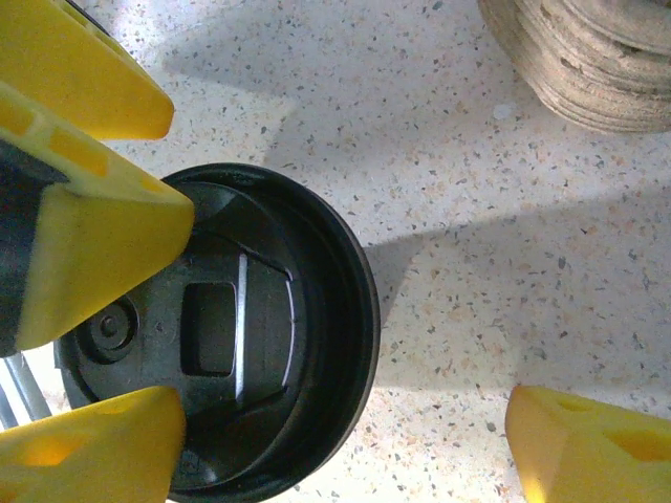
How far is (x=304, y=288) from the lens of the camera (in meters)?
0.09

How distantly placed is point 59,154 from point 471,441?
17.2 centimetres

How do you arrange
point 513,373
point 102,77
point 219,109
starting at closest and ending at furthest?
point 102,77 → point 513,373 → point 219,109

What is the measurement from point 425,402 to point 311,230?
0.11 m

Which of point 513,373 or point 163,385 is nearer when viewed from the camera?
point 163,385

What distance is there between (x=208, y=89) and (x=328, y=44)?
0.07 meters

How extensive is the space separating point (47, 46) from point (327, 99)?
11.8 centimetres

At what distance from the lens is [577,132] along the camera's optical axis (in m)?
0.17

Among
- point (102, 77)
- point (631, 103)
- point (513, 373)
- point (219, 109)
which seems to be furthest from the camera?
point (219, 109)

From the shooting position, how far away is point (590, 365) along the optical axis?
16.3 centimetres

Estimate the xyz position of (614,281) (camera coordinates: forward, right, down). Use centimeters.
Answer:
(16.4, 11.2, 1.0)

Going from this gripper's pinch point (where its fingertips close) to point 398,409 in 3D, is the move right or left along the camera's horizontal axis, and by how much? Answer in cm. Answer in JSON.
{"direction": "right", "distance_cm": 2.6}

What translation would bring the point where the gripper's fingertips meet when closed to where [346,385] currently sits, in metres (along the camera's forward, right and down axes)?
(0.003, 0.001, -0.004)

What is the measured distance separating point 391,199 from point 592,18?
0.345ft

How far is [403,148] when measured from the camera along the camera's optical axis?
194 mm

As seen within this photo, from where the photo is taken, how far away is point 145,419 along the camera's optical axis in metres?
0.08

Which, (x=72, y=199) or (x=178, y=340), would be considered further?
(x=178, y=340)

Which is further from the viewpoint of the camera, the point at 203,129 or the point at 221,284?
the point at 203,129

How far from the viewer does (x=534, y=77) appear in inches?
5.48

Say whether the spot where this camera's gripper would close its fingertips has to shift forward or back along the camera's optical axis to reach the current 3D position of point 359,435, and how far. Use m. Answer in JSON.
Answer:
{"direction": "forward", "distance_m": 0.088}

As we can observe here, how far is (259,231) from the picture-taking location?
0.09 metres

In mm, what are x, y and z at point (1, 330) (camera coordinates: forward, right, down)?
(67, -55, 12)

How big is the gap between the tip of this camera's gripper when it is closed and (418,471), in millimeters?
104

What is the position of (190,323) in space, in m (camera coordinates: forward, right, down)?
(0.095, -0.034, 0.016)

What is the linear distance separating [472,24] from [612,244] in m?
0.12

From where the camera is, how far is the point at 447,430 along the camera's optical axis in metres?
0.17

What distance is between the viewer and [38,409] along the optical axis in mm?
227
